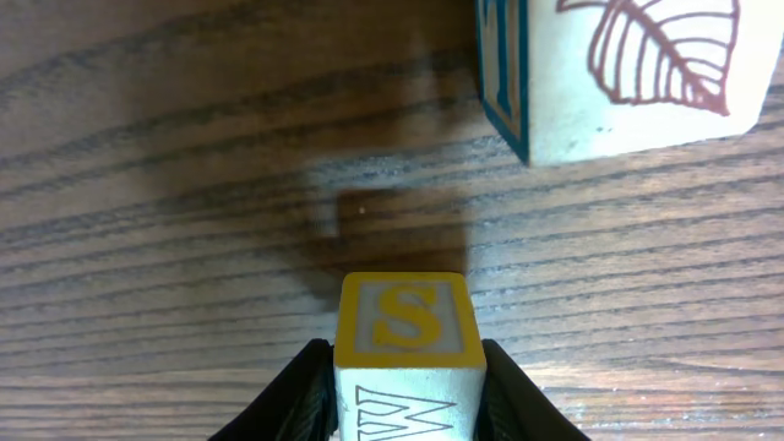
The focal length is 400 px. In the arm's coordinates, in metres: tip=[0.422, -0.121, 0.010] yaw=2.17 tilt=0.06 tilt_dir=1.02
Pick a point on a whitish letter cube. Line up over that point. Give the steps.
Whitish letter cube: pixel (409, 355)
Where the gripper would land: (389, 361)
Offset right in the picture ≈ 0.004 m
Offset up in the picture ≈ 0.016 m
Picture right, in the arm's axes = (cos(yaw), sin(yaw)) = (cos(2.17), sin(2.17)) = (-0.564, 0.826)
Picture up, in the arm's axes = (-sin(yaw), cos(yaw)) = (-0.826, -0.564)
Move = offset right * picture right + offset up * picture up = 0.004 * (-0.564, 0.826) + 0.016 * (-0.826, -0.564) = (-0.015, -0.006) m
New position = tip + move = (0.422, -0.121) + (-0.015, -0.006) = (0.407, -0.127) m
Length of the move = sqrt((-0.015)^2 + (-0.006)^2) = 0.016 m
Lined up already (within 0.02 m)? 0.016 < 0.02, so yes
